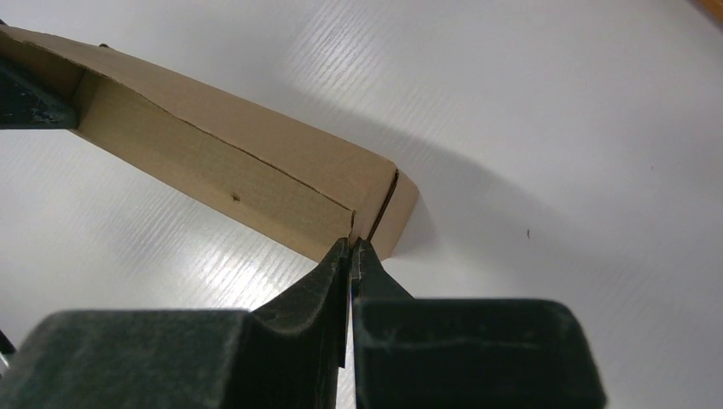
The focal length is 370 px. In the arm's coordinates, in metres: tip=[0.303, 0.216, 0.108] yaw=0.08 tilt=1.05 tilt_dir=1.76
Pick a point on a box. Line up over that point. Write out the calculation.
Box: at (292, 181)
Going straight down, the gripper lands at: (388, 255)
Error right in the image ≈ -0.034 m
Error up in the image ≈ 0.033 m
Image right, in the arm's axes = (cos(yaw), sin(yaw)) = (cos(0.08), sin(0.08)) = (0.997, 0.080)
Image up, in the arm's axes = (-sin(yaw), cos(yaw)) = (-0.080, 0.997)
Move = error right × image right + error up × image up = -0.034 × (0.997, 0.080) + 0.033 × (-0.080, 0.997) = (-0.037, 0.030) m
Target = tip + move = (0.303, 0.216) + (-0.037, 0.030) = (0.266, 0.246) m
Length of the move = √((-0.037)² + 0.030²) = 0.048 m
Lined up before moving (within 0.02 m)? 0.048 ≥ 0.02, so no
